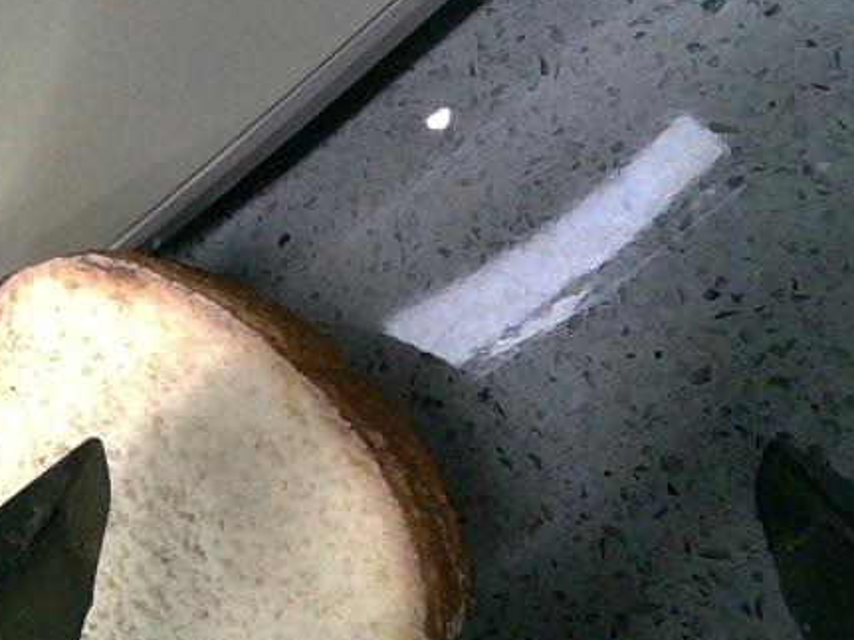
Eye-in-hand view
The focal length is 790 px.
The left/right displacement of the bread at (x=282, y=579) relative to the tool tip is 1.7cm left.
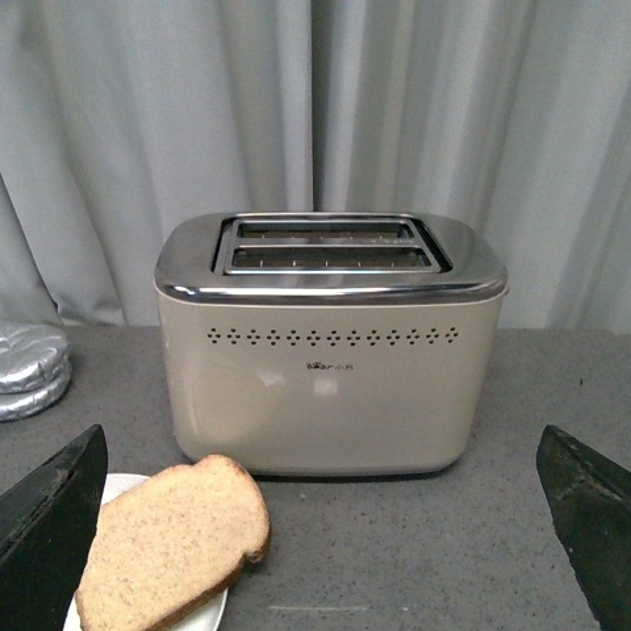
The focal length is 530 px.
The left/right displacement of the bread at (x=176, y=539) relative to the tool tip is 7.1cm left.
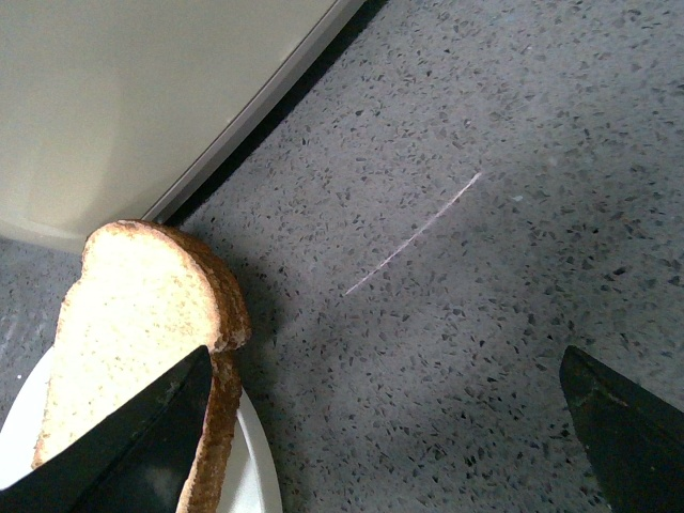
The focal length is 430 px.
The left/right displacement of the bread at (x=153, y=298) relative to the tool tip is 7.8cm left.
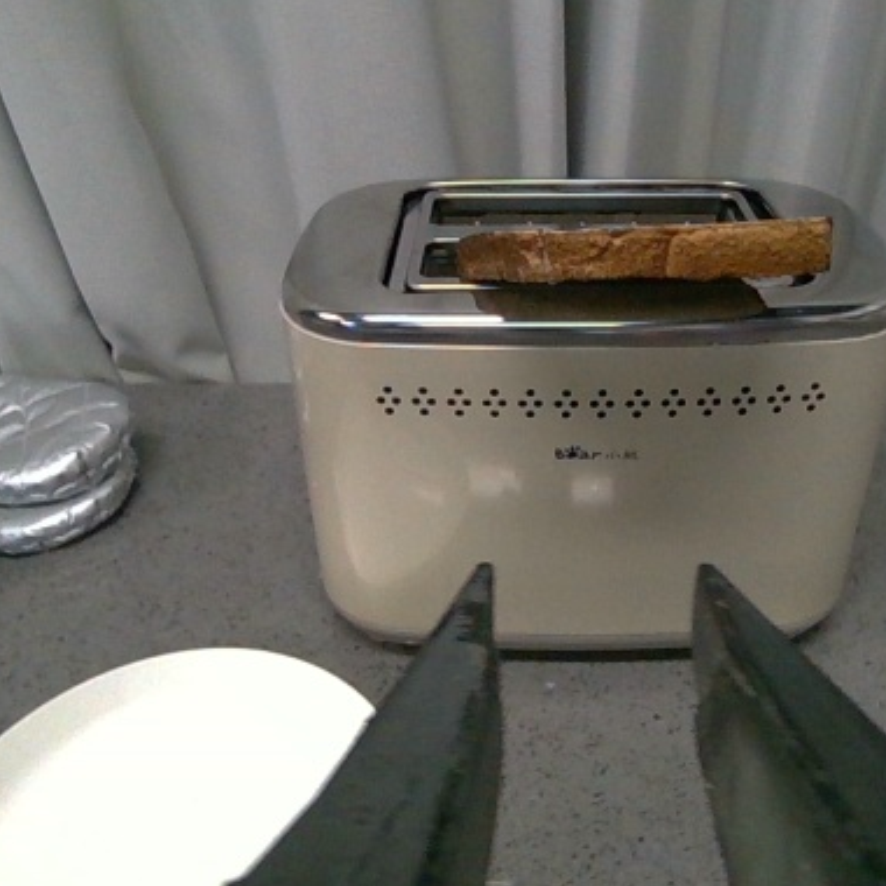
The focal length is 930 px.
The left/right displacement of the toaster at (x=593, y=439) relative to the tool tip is 2.8cm right.
